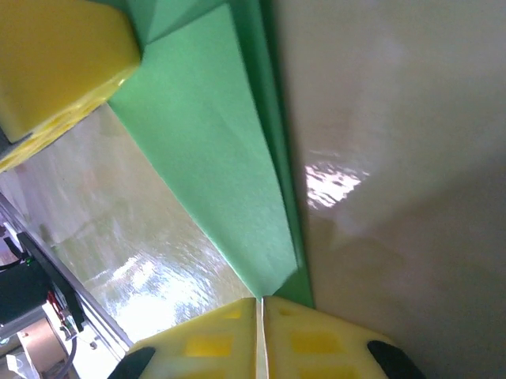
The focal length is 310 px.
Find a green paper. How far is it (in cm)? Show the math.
Position in the image: (185, 106)
Edge pixels: (164, 37), (227, 260)
Size in the image = sqrt((227 - 164)**2 + (260 - 37)**2) = 232 px
Real size ~ 6.8 cm
Distance = focal length * real size / size in the image = 310 * 6.8 / 232 = 9.1 cm
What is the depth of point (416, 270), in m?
0.06
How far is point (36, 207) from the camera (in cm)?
30.8
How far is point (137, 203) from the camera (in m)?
0.13
